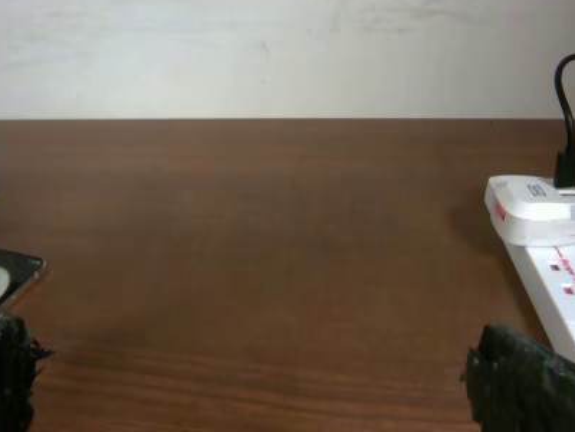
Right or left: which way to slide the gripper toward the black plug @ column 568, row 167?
right
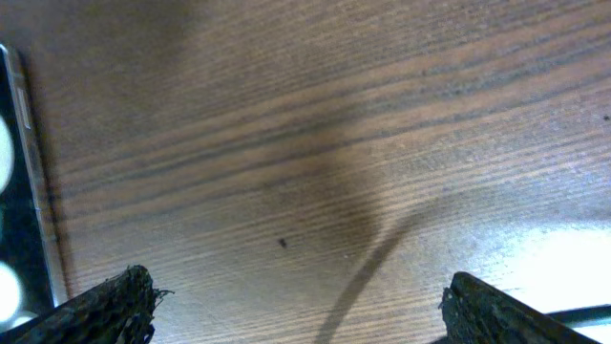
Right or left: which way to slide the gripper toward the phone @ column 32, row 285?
left
